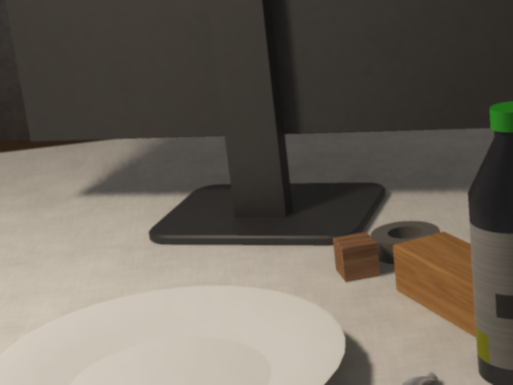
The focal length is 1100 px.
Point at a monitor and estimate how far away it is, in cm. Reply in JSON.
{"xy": [260, 91], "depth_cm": 107.1}
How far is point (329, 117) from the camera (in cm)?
108.5
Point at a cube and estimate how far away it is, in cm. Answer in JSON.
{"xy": [356, 257], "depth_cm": 94.5}
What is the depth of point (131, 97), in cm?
114.6
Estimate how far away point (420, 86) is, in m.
1.05
